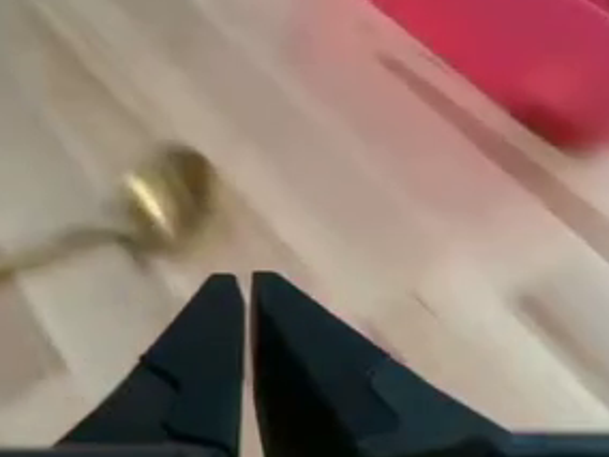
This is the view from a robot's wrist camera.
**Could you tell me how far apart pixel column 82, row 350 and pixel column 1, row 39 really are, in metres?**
0.16 metres

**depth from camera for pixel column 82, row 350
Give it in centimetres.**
23 centimetres

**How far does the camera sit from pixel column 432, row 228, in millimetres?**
270 millimetres

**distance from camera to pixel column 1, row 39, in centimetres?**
30 centimetres

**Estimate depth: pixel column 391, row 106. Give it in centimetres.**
30 centimetres

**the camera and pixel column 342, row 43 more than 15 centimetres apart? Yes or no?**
yes

